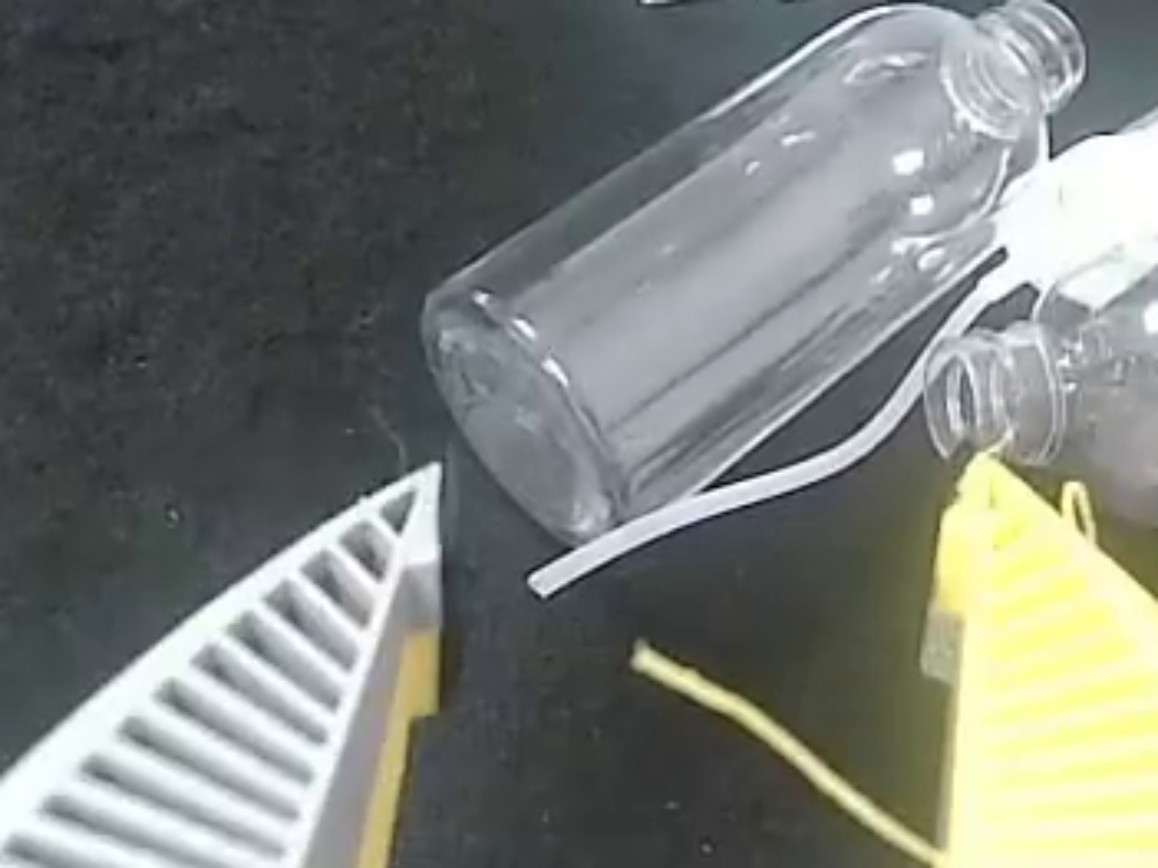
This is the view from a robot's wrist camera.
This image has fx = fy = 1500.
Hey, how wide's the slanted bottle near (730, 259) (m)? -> 0.040 meters
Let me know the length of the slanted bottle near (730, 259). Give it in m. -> 0.111 meters
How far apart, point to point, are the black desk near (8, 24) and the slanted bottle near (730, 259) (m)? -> 0.128 meters
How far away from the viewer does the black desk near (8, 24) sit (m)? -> 0.241 meters
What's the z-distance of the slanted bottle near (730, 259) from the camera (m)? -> 0.194 meters
